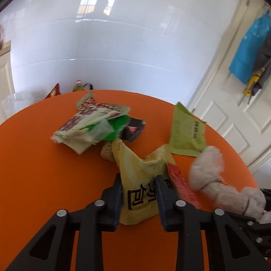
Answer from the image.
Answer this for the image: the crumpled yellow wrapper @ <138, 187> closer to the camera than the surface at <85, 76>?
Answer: Yes
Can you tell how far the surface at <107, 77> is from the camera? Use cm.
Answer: 74.5 cm or so.
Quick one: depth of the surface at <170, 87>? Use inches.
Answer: Somewhere near 34.0 in.
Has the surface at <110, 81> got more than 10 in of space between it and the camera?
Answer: Yes
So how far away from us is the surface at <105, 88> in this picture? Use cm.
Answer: Roughly 80.5 cm from the viewpoint.
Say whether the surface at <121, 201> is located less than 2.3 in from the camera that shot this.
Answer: No
